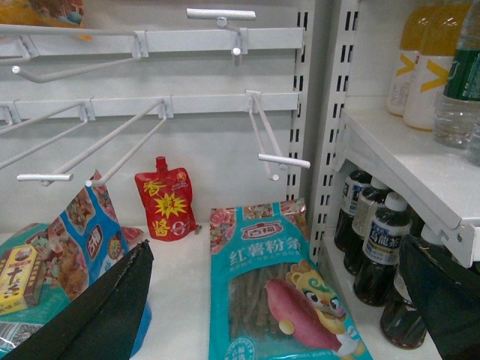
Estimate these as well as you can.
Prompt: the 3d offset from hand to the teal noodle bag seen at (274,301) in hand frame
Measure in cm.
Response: 3.1 to the right, 27.7 down and 20.3 forward

